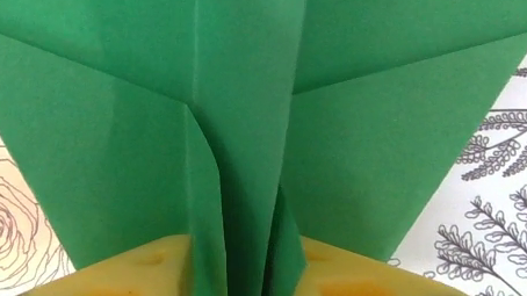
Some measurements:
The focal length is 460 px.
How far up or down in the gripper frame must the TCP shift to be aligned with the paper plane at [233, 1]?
up 5.1 centimeters

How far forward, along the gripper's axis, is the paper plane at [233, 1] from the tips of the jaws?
0.9 centimeters

